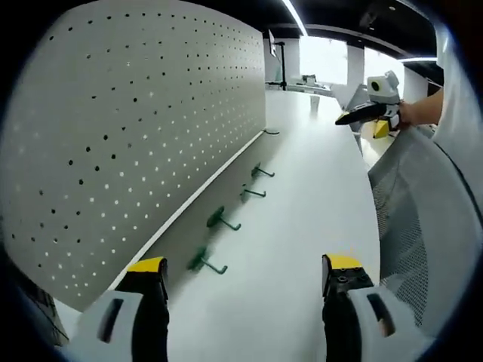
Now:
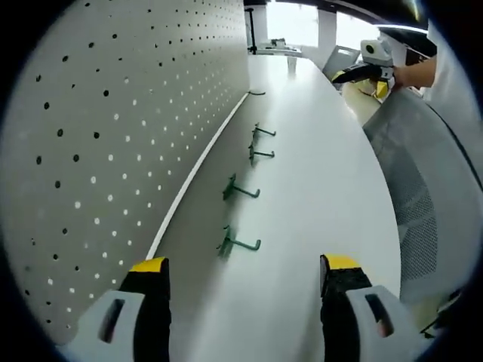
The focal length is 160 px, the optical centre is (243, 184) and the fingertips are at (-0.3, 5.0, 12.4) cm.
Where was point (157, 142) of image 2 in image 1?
[160, 169]
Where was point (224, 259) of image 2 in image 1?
[193, 274]
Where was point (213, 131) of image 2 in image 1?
[216, 166]
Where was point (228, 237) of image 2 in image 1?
[201, 258]
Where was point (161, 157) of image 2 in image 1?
[162, 181]
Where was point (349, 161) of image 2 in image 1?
[341, 206]
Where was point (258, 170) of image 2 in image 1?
[246, 207]
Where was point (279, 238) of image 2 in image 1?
[249, 265]
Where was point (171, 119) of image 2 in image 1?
[176, 152]
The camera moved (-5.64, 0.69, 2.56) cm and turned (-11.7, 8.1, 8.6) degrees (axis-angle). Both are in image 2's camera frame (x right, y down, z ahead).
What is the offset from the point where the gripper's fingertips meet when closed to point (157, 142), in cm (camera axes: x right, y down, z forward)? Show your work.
Same point in image 1: (160, 169)
Lens distortion: noticeable, but triangulation still works here
With the camera's turn undone = (160, 169) rotated by (11.7, -8.1, -8.6) degrees = (121, 148)
Disparity in x = 121 - 157 = -36 px
Pixels from centre = 121 - 243 = -122 px
Depth = (focal length * move right - pixels from centre * move ahead) / disparity = (160 * (-5.64) - (-122) * 2.56) / (-36) = (-902.4 - (-312.32)) / (-36) = -590.08 / (-36) = 16.4 cm
Right of the camera ~ -10.1 cm
Down from the camera ~ -5.0 cm
Offset = (right, down, depth) - fingertips = (-10.1, -5.0, 16.4) - (-0.3, 5.0, 12.4) = (-9.8, -10.0, 4.0) cm
If I closed now, would that point be between the fingertips? no
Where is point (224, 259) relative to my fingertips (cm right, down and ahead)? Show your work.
Same point in image 1: (193, 274)
Lens distortion: too large to triangulate
Depth by eye ~ 17.1 cm
Right of the camera ~ -2.2 cm
Down from the camera ~ 8.8 cm
Offset = (right, down, depth) - fingertips = (-2.2, 8.8, 17.1) - (-0.3, 5.0, 12.4) = (-1.9, 3.8, 4.7) cm
If I closed now, would that point be between the fingertips? no
